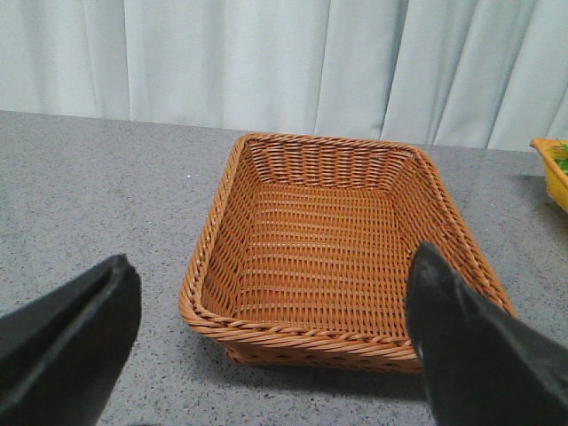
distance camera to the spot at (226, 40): 67.4 centimetres
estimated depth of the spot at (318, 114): 73.2 centimetres
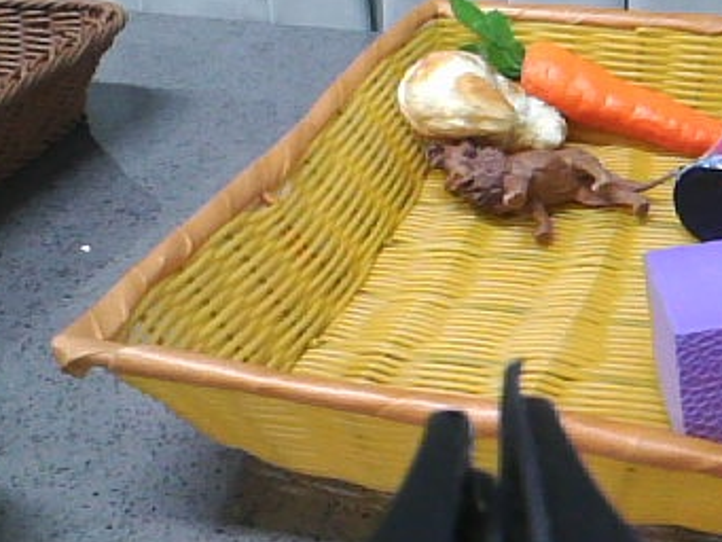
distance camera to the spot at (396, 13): 78.6 centimetres
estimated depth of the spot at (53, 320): 49.4 centimetres
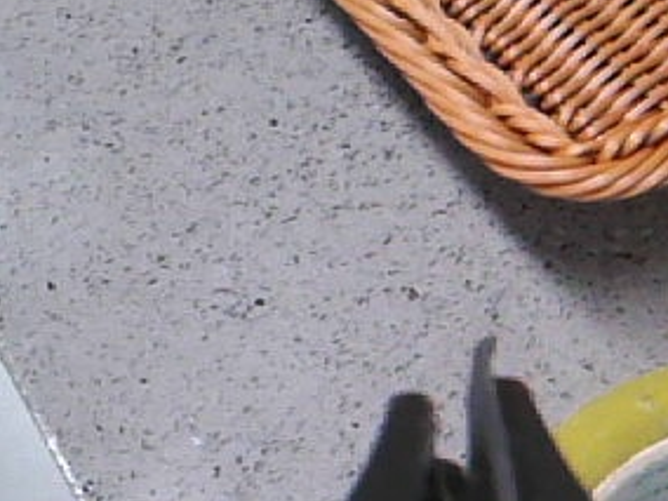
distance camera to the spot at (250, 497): 29.3 centimetres
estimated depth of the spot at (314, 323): 31.3 centimetres
